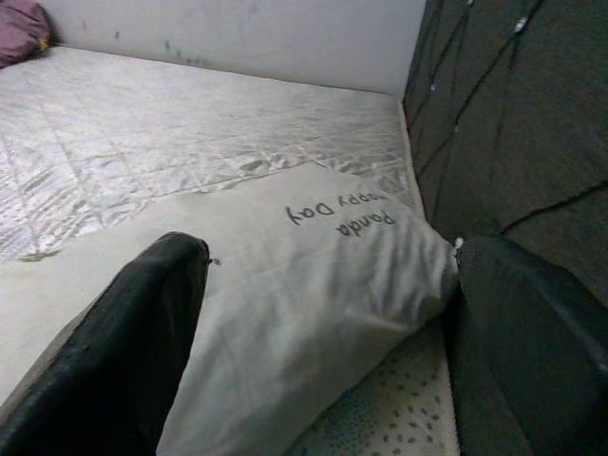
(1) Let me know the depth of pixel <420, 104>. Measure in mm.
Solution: 938 millimeters.
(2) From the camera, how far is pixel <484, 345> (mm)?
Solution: 92 millimeters.
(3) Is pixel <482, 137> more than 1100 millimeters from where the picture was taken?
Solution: Nope.
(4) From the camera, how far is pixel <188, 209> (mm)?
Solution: 435 millimeters.
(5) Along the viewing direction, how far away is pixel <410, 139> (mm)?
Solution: 983 millimeters.
